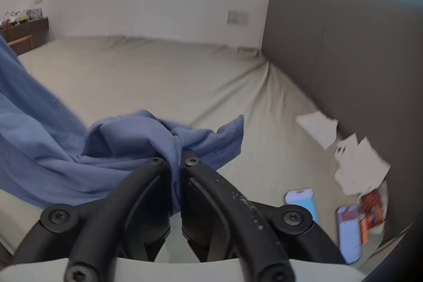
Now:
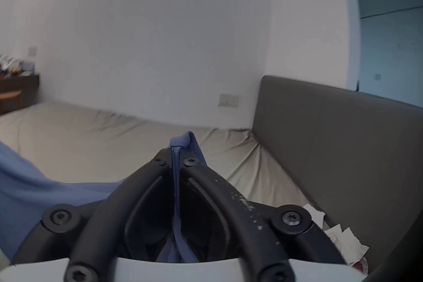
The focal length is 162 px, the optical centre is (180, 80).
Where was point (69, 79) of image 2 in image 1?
[77, 14]
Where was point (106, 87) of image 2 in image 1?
[114, 13]
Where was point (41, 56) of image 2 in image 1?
[46, 2]
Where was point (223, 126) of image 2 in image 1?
[232, 43]
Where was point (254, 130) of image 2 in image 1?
[264, 49]
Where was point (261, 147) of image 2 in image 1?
[270, 63]
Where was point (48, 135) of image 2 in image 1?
[59, 60]
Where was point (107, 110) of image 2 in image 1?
[117, 36]
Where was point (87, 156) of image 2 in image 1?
[97, 67]
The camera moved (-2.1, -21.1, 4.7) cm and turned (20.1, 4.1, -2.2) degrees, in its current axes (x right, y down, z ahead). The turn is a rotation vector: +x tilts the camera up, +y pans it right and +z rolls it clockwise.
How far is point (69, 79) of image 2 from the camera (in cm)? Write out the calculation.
Match in image 1: (77, 14)
Lens distortion: too large to triangulate
Estimated depth ≈ 136.2 cm
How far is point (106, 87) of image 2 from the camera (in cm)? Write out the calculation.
Match in image 1: (114, 13)
Lens distortion: too large to triangulate
Estimated depth ≈ 135.2 cm
